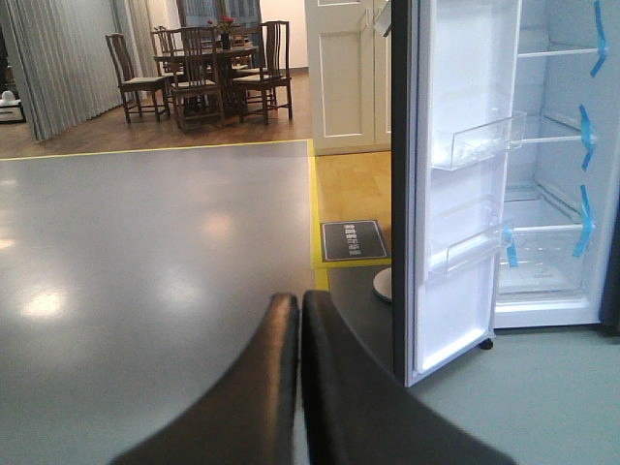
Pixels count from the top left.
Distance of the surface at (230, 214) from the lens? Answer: 9.1 feet.
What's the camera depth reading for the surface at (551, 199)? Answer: 5.7 feet.
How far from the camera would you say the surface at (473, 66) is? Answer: 3.7 feet.
